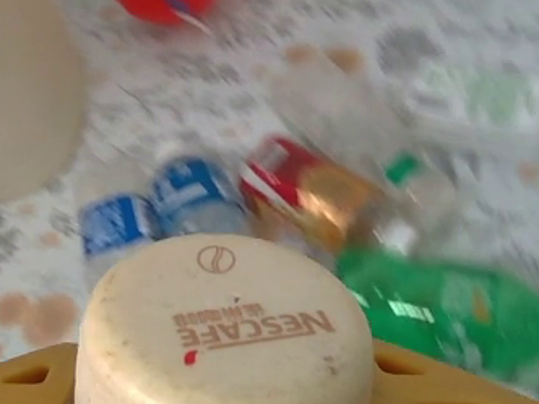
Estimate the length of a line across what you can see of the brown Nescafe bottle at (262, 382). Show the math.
Physical size ≈ 3.2 cm
Edges: (73, 382), (374, 382)
Apparent size = 374 - 73 = 301 px
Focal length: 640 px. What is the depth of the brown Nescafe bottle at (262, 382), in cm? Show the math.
Distance from the camera = focal length * physical size / apparent size = 640 * 3.2 / 301 = 6.8 cm
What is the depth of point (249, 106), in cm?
59.1
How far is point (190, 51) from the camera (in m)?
0.662
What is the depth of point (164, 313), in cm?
7.0
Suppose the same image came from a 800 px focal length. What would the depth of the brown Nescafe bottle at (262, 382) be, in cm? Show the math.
Distance from the camera = focal length * physical size / apparent size = 800 * 3.2 / 301 = 8.5 cm
